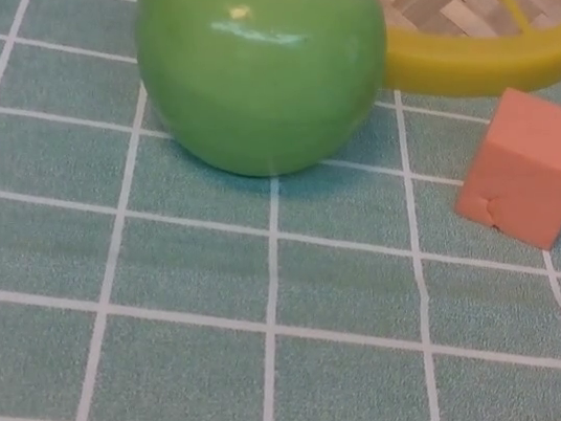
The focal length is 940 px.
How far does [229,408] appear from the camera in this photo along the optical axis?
25.2cm

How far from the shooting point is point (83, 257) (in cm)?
28.1

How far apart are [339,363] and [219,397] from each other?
38 mm

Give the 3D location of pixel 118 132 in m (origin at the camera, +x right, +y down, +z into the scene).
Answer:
(-0.055, -0.026, 0.325)

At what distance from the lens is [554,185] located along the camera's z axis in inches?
12.08

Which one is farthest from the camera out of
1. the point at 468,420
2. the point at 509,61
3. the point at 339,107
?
the point at 509,61

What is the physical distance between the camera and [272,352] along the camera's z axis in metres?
0.269

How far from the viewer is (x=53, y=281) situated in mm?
272

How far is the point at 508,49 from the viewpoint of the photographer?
380 mm

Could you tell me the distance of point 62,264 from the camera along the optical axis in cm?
27.7

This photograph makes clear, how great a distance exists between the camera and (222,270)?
28.8cm

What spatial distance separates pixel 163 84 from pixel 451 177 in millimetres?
114

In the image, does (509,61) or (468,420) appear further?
(509,61)

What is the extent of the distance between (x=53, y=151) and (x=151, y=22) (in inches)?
2.16

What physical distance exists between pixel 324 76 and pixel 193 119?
0.043 m

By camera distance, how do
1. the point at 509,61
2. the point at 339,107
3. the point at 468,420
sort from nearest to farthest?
the point at 468,420 < the point at 339,107 < the point at 509,61

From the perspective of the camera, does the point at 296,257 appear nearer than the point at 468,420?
No

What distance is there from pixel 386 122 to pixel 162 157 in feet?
0.299

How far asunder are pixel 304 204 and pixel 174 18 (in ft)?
0.246

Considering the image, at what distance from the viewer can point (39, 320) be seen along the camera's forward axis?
26.0cm

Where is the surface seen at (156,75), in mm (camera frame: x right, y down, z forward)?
(-38, -41, 296)

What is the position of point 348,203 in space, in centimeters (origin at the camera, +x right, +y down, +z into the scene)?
(2.3, -0.2, 32.2)
